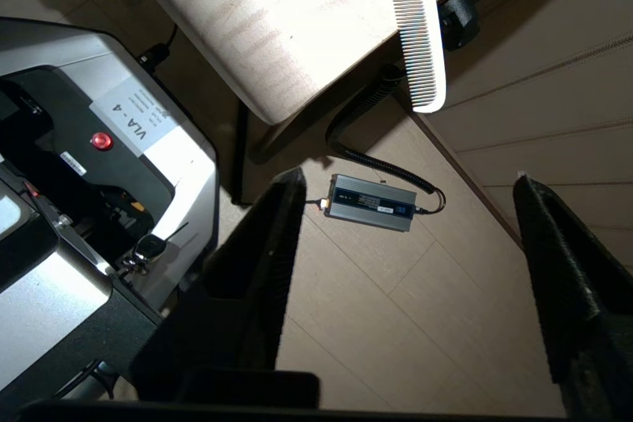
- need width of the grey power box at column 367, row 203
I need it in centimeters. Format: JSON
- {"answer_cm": 10.6}
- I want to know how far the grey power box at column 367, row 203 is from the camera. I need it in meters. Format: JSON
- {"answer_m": 1.016}
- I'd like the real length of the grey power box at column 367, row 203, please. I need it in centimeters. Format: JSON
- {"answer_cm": 22.6}
